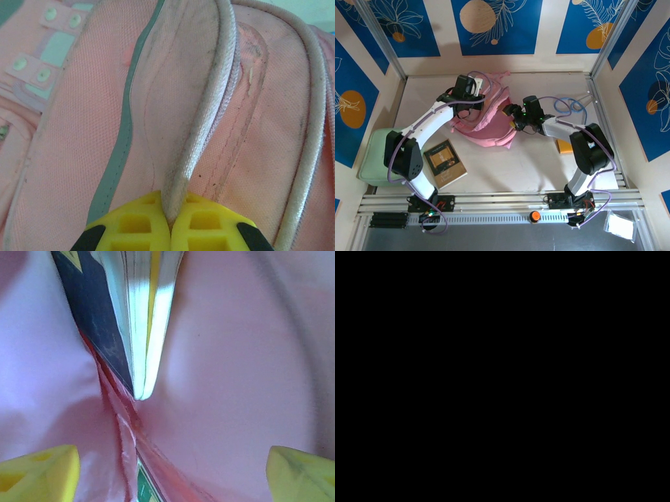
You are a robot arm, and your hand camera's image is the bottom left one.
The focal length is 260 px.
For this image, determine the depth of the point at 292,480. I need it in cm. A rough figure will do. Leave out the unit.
8
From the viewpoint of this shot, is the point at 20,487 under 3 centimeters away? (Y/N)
N
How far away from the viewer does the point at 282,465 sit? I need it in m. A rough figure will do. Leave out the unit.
0.08
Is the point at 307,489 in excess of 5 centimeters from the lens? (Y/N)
Y
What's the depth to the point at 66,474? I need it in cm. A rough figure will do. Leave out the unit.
9
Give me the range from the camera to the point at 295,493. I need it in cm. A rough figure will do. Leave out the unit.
8
